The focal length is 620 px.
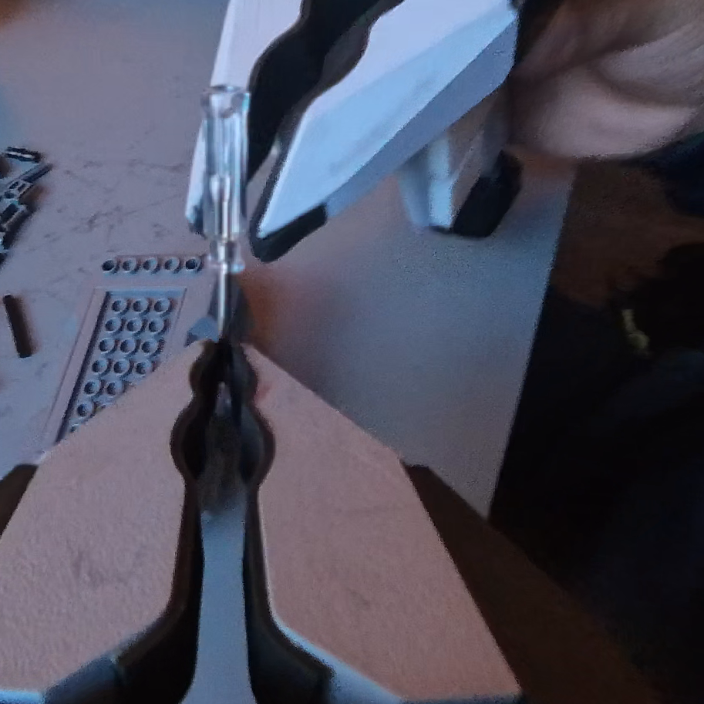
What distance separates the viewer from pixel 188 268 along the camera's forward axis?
0.670 ft

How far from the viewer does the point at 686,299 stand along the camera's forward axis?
520 millimetres

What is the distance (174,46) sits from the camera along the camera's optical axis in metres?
0.335

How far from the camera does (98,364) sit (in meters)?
0.192

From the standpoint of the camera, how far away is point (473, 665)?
0.225 ft

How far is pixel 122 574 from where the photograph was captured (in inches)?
2.78

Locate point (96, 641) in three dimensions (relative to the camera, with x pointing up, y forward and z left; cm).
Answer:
(-3.2, 6.2, 2.9)

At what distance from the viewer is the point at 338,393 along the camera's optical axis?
236mm

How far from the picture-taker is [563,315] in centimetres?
37.0

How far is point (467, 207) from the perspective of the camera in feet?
0.820

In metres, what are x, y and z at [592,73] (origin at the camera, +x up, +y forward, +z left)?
(0.081, 0.211, -0.066)
